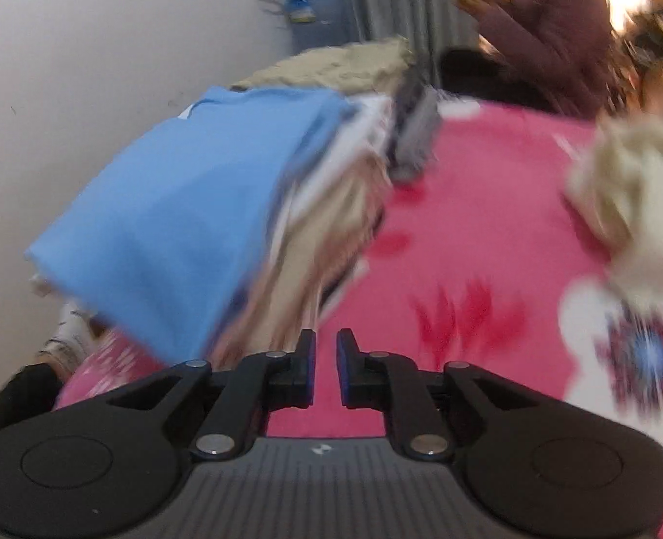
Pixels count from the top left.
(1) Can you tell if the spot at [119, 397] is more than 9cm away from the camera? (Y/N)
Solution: N.
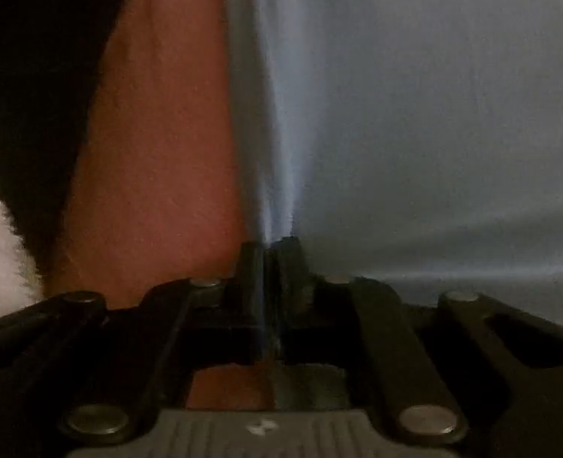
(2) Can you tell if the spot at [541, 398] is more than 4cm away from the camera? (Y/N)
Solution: Y.
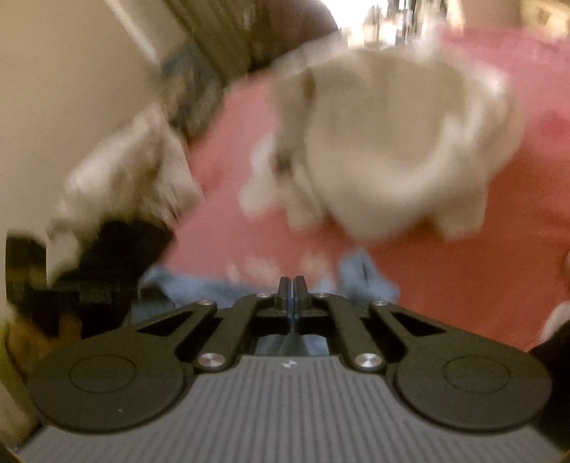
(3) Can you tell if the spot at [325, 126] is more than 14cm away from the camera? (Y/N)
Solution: Y.
